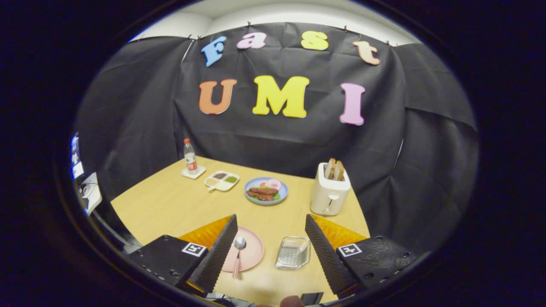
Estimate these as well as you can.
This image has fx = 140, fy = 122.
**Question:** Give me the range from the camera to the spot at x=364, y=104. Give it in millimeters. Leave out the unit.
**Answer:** 676

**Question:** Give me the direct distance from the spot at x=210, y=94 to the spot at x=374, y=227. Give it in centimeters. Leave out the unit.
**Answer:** 165

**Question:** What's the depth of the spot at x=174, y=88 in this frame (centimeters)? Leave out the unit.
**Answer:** 79

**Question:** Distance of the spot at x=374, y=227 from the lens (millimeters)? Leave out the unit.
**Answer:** 670

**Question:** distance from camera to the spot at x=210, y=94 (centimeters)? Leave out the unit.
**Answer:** 82

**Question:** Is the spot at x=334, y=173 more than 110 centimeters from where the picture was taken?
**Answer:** no

